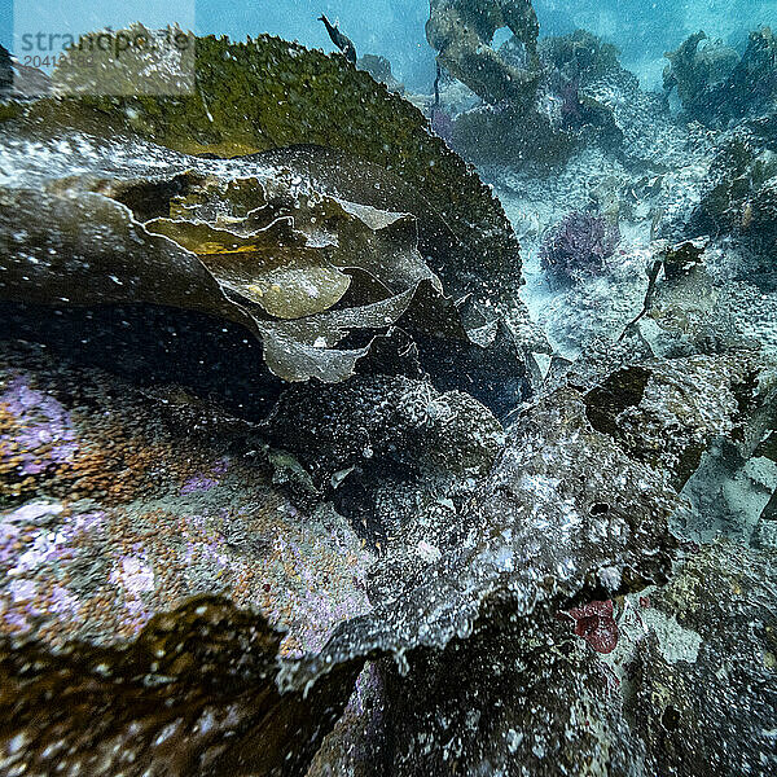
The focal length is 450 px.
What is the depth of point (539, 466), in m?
0.47
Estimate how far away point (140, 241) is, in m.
0.41
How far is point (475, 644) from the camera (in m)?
0.40
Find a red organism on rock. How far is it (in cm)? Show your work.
Position in the image: (596, 624)
Opposite edges: (583, 605), (611, 652)
Size in pixels = √((611 − 583)² + (652 − 605)²) = 55 px
Physical size ≈ 6.0 cm
Distance from the camera = focal length × physical size ÷ size in pixels = 450 × 6.0 ÷ 55 = 49.1 cm
